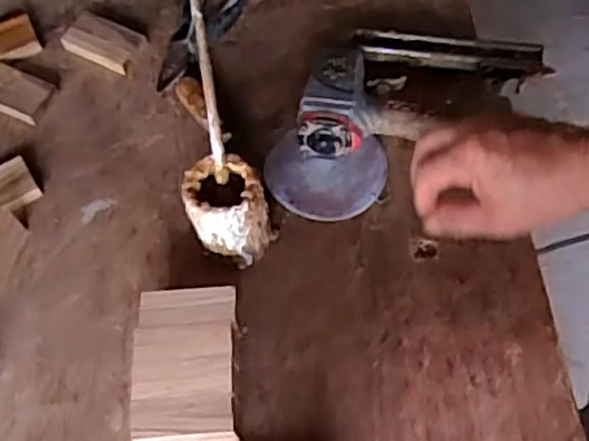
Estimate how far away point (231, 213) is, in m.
0.605
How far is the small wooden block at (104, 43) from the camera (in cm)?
77.4
